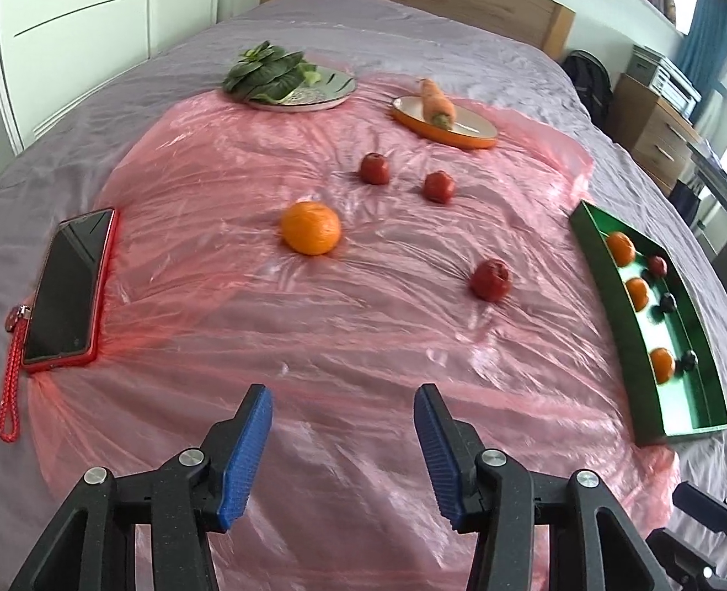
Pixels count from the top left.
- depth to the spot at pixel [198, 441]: 157mm.
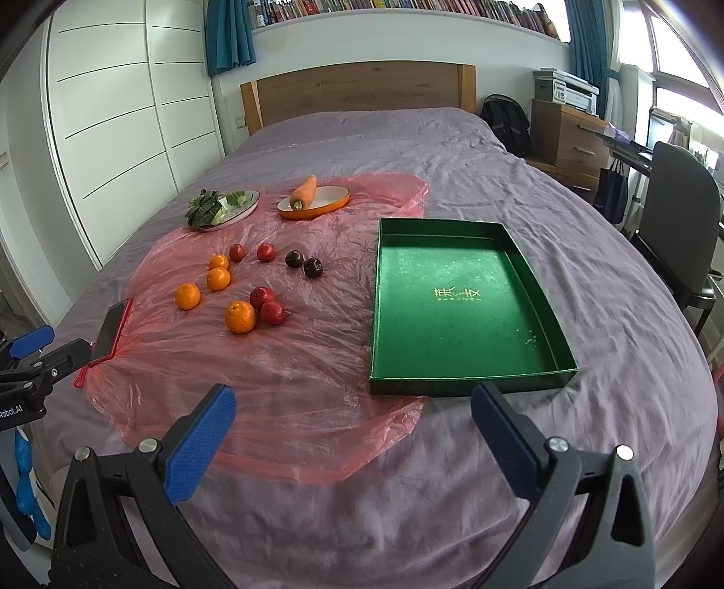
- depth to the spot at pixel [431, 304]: 342mm.
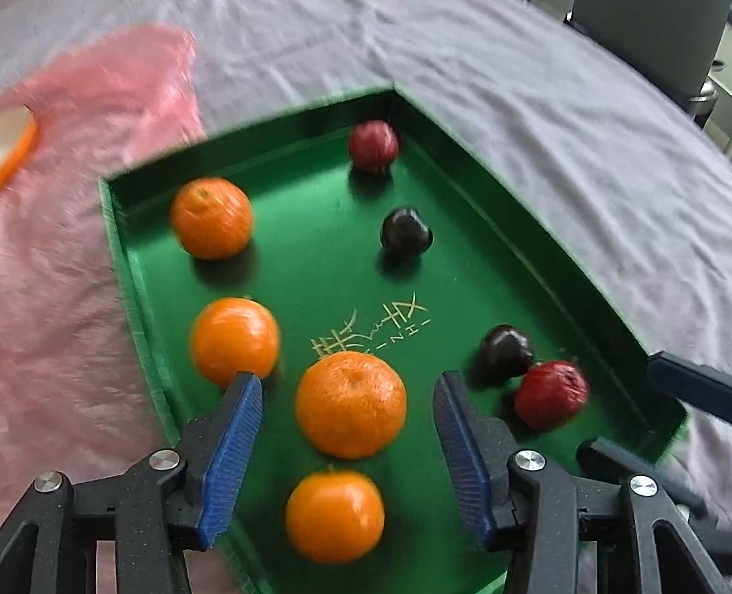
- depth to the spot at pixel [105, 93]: 291mm.
